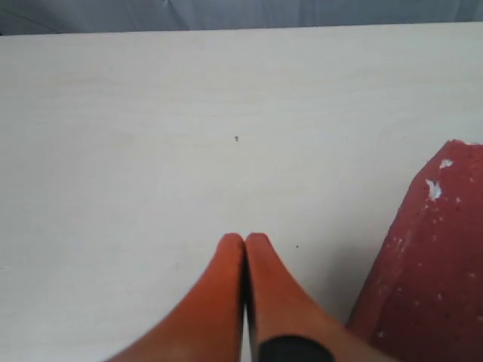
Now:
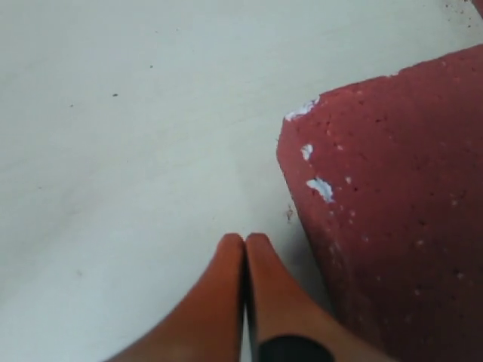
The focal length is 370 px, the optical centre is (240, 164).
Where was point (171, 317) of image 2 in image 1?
on the gripper
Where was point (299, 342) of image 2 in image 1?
on the gripper
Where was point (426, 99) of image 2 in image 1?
out of view
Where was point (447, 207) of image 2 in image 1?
out of view
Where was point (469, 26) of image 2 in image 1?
out of view
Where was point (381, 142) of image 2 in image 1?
out of view
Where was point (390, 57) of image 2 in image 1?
out of view
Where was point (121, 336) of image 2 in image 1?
out of view
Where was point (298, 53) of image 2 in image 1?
out of view
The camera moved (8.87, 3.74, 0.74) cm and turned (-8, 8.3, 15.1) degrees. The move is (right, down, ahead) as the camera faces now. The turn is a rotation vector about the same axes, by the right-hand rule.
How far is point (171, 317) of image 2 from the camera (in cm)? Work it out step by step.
Same point in image 1: it moves with the camera, so can't triangulate
Depth by eye ≈ 7.2 cm
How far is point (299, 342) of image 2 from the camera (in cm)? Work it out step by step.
Same point in image 1: it moves with the camera, so can't triangulate
Depth by eye ≈ 6.2 cm
